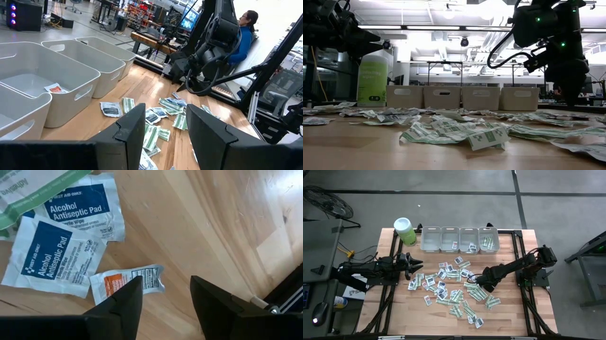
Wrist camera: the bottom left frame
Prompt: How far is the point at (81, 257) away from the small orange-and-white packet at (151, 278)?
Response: around 5.8 cm

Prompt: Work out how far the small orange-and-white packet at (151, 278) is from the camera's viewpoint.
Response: around 13.3 cm

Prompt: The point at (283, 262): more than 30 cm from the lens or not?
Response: no

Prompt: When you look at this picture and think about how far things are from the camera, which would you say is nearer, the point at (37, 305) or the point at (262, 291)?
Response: the point at (37, 305)

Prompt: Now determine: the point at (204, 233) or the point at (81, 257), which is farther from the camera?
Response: the point at (204, 233)

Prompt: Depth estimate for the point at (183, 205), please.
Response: around 12.0 cm

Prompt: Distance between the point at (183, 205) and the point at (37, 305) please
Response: around 13.3 cm

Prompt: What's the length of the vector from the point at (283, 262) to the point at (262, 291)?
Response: around 4.3 cm

